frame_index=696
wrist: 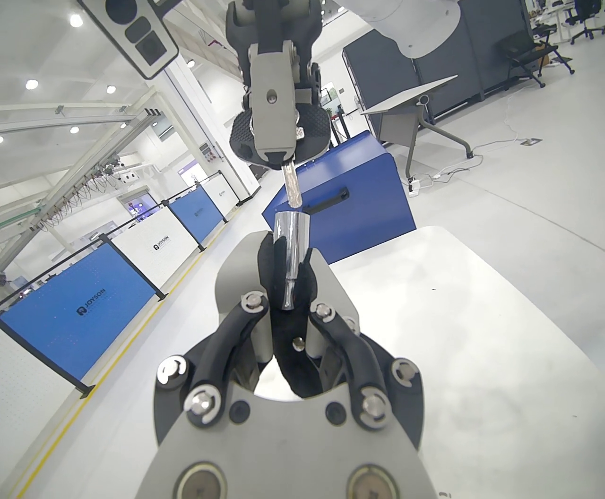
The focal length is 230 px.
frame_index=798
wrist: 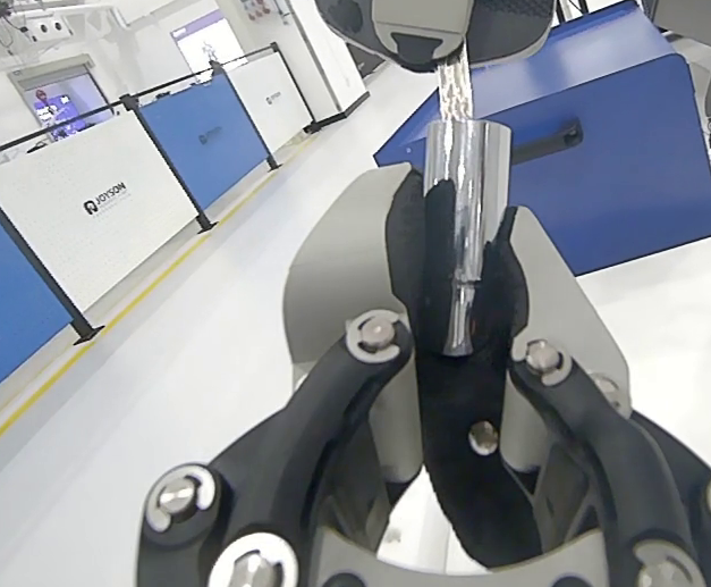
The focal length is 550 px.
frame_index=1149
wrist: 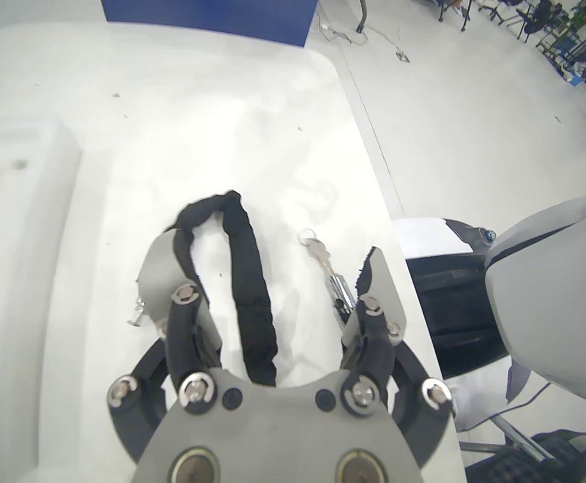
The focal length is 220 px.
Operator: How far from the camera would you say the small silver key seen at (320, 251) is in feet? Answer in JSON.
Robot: {"result_ft": 0.8}
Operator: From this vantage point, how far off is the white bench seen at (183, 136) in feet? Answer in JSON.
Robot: {"result_ft": 0.9}
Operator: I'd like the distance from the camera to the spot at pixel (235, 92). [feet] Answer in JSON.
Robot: {"result_ft": 1.1}
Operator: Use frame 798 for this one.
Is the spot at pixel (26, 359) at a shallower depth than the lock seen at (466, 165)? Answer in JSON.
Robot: {"result": false}
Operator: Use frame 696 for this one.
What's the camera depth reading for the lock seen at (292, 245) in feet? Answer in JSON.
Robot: {"result_ft": 0.4}
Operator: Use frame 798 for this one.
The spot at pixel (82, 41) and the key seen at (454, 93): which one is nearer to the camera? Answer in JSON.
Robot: {"result": "key seen at (454, 93)"}
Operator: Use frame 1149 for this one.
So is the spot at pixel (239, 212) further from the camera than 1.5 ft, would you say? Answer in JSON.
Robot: {"result": false}
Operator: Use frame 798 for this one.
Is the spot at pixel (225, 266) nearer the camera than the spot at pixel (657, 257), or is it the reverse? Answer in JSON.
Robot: {"result": "spot at pixel (657, 257)"}
